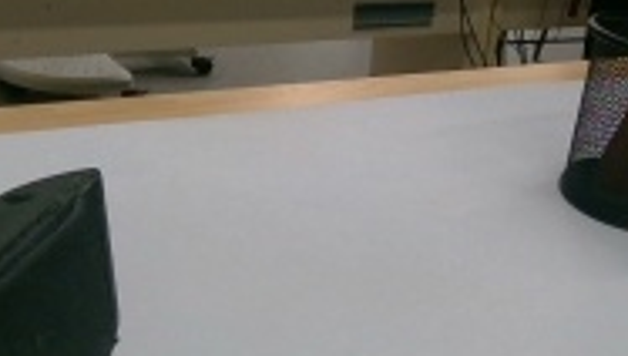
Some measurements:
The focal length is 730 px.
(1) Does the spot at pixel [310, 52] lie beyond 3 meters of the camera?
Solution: No.
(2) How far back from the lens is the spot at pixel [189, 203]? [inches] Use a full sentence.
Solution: The spot at pixel [189, 203] lies at roughly 14.9 inches from the camera.
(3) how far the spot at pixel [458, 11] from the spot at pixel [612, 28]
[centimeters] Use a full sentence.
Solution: The straight-line distance between the spot at pixel [458, 11] and the spot at pixel [612, 28] is 140.9 centimeters.
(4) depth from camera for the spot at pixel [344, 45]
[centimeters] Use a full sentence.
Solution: The camera sees the spot at pixel [344, 45] at a depth of 231.4 centimeters.
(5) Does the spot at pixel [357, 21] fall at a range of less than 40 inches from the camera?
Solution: No.
